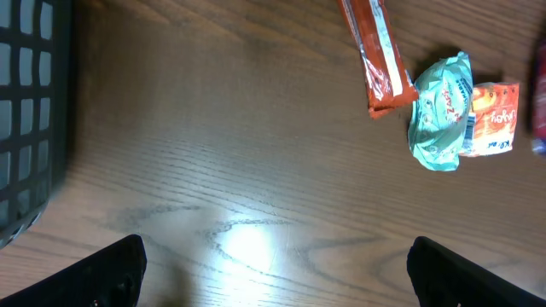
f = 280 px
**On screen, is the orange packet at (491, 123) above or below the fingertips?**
In the picture, the orange packet at (491, 123) is above the fingertips.

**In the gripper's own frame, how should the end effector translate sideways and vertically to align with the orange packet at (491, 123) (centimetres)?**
It's 22.0 centimetres right and 2.2 centimetres down in the gripper's frame.

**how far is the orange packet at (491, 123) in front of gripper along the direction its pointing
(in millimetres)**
That'd be 192 millimetres.

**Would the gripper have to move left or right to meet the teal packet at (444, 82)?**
From what I can see, right.

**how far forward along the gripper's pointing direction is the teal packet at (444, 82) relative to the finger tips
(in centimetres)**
It's 19.4 centimetres.

